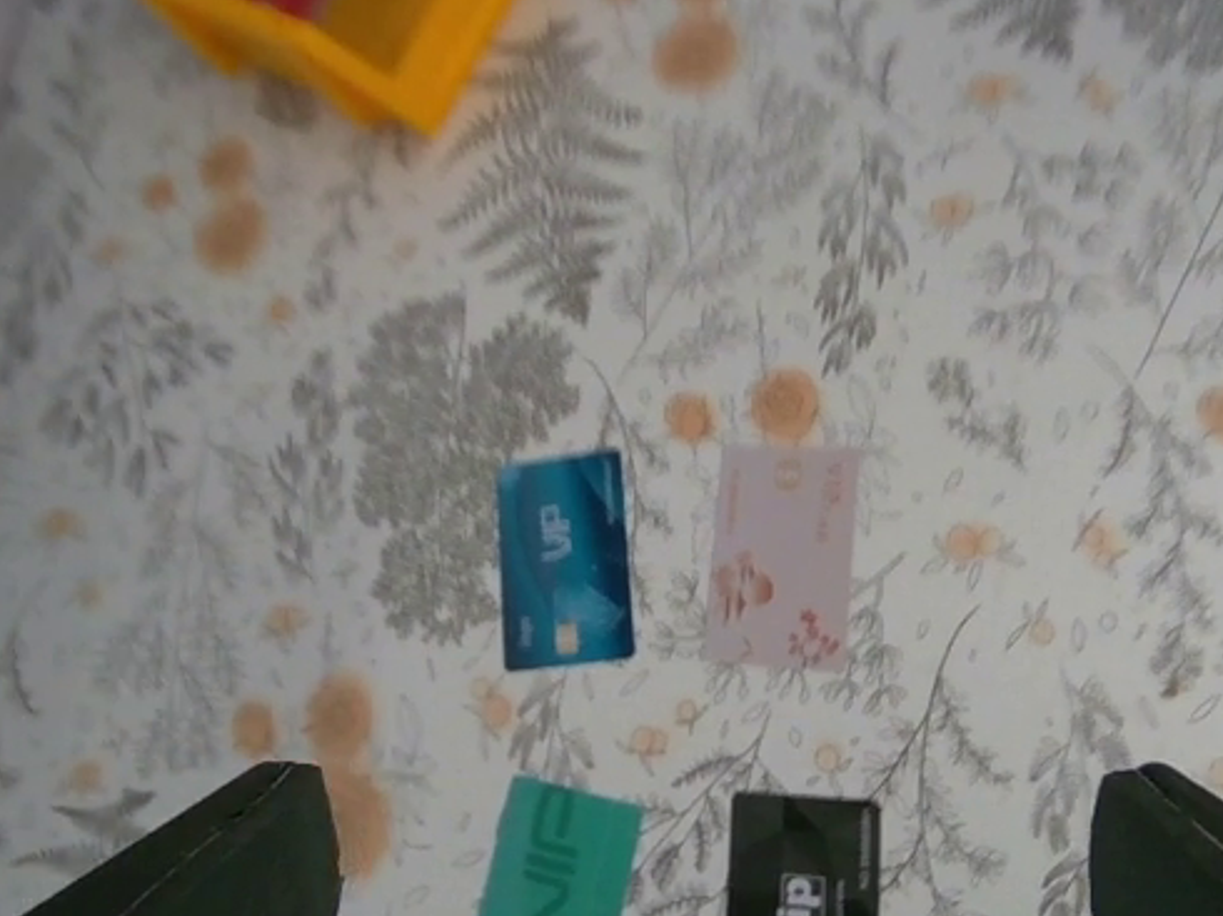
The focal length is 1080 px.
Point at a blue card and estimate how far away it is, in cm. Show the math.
Location: (562, 495)
Opposite edges: (559, 457), (569, 661)
Span in pixels = √((569 − 559)² + (661 − 457)²) = 204 px
Actual span ≈ 8.3 cm
Distance from the camera = focal length × actual span / span in pixels = 1080 × 8.3 / 204 = 43.9 cm
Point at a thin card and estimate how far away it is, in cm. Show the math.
Location: (782, 520)
Opposite edges: (775, 664), (789, 450)
Span in pixels = √((789 − 775)² + (664 − 450)²) = 214 px
Actual span ≈ 8.3 cm
Distance from the camera = focal length × actual span / span in pixels = 1080 × 8.3 / 214 = 41.9 cm
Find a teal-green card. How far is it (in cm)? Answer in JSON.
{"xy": [570, 832], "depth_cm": 40.4}
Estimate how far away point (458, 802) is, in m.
0.417
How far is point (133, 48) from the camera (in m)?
0.568
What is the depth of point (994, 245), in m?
0.433
